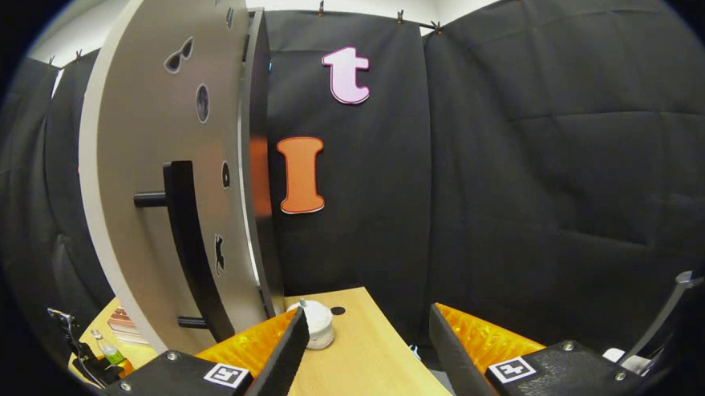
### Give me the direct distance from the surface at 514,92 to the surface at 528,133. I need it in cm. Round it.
18 cm.

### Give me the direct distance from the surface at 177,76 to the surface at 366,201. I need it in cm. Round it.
90 cm.

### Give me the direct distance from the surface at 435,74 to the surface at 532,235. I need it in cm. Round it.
89 cm.

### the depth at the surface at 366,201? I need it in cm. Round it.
102 cm.

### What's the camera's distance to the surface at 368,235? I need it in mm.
1038 mm.

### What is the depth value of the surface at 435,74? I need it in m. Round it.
1.03 m.

